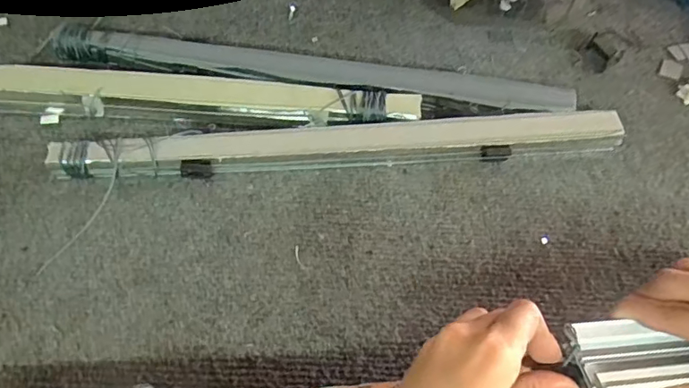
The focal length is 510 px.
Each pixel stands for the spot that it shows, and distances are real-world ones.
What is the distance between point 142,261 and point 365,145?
169mm

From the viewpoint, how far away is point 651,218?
0.363 m

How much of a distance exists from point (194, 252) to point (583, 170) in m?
0.287

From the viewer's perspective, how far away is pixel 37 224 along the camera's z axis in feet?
1.109

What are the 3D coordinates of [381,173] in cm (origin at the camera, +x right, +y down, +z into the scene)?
(2.7, -1.5, 37.4)

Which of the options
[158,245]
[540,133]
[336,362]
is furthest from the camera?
[540,133]

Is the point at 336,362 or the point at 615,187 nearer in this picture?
the point at 336,362

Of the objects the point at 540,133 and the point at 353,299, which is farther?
the point at 540,133

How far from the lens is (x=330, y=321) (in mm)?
316

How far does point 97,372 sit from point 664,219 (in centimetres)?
38.3

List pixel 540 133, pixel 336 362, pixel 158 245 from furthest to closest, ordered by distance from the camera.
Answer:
pixel 540 133 > pixel 158 245 > pixel 336 362

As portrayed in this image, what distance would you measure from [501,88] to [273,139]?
179mm

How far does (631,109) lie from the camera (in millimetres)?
418

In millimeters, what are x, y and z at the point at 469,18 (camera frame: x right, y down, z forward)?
(110, -155, 452)

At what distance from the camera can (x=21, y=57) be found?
1.328ft

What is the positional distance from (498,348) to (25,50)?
1.365 ft

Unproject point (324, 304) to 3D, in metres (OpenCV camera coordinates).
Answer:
(-0.013, 0.069, 0.322)

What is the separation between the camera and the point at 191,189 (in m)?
0.358

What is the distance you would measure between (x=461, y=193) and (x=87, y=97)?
277 millimetres

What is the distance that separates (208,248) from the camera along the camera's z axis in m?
0.336

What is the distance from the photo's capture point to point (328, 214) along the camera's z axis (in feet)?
1.165

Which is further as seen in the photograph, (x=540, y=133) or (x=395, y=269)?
(x=540, y=133)

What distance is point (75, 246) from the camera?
33.2 centimetres
